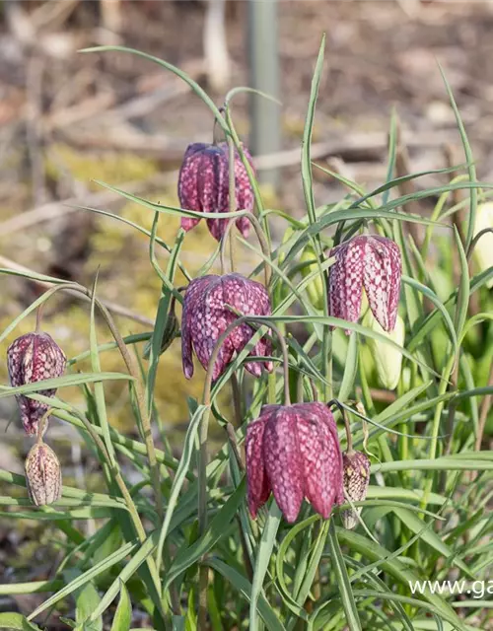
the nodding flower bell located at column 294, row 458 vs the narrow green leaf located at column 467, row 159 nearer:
the nodding flower bell
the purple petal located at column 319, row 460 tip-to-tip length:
4 cm
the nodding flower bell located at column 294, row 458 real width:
3 cm
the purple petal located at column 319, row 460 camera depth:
50 cm
